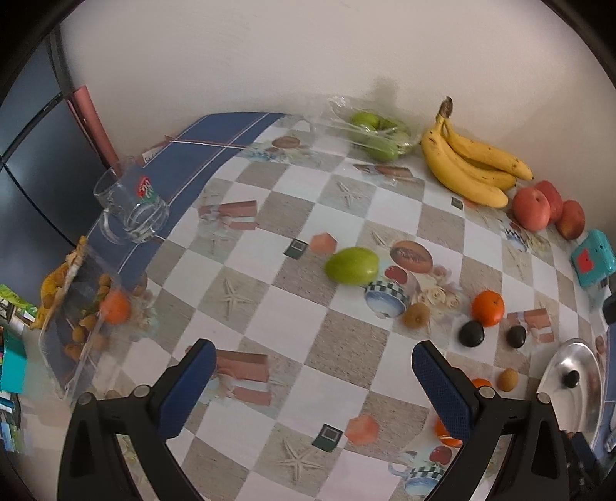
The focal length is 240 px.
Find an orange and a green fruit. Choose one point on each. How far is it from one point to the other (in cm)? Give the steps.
Orange: at (488, 305), depth ≈ 19.4 cm
Green fruit: at (354, 265), depth ≈ 22.2 cm
Difference in the image plane ≈ 14.9 cm
Depth difference = 22.2 − 19.4 = 2.8 cm
Total distance = √(difference in the image plane² + depth difference²) = √(14.9² + 2.8²) = 15.2 cm
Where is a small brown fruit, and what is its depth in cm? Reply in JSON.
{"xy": [415, 317], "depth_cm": 20.8}
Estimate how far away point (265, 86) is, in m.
0.410
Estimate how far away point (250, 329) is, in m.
0.231
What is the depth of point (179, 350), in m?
0.221
